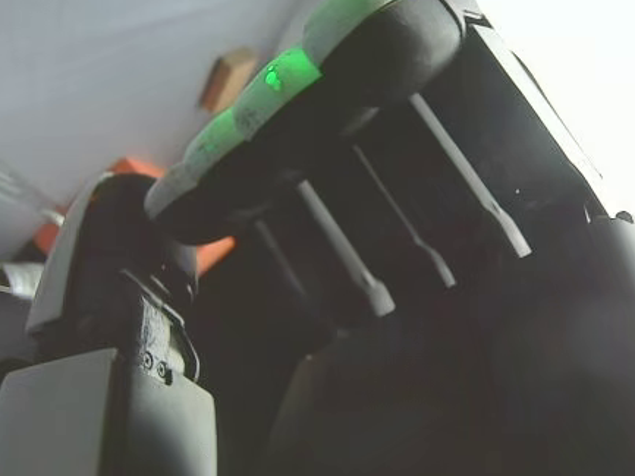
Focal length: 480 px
<question>How much distance separates the camera from the point at <13, 9> (centimeters)? A rough figure will do. Leave out the unit.</question>
<answer>22</answer>
<question>Is distance camera to the point at <555, 28> smaller than 70 centimetres?</question>
<answer>Yes</answer>
<question>For this image, determine the depth of the point at <508, 10>. In centimeters, please. A rough figure will do. Leave out the unit.</question>
<answer>33</answer>
<question>how far away is the point at <134, 120> from the camera in this shot
In centimeters, please. A rough figure will do. Leave out the unit.</question>
<answer>38</answer>
<question>Depth to the point at <569, 57>, please. In centimeters, please. A rough figure will do. Leave out the unit.</question>
<answer>33</answer>
<question>What's farther from the viewpoint: the point at <35, 144> or the point at <197, 79>?</question>
<answer>point at <197, 79></answer>
<question>From the point at <134, 120>, how far is the point at <508, 10> (centimeters)? A rough figure will do. Leave out the unit.</question>
<answer>29</answer>
<question>I need the actual distance from the point at <13, 9> to the point at <197, 79>, not the on-screen one. In centimeters, please. A rough figure will do. Leave out the unit.</question>
<answer>18</answer>
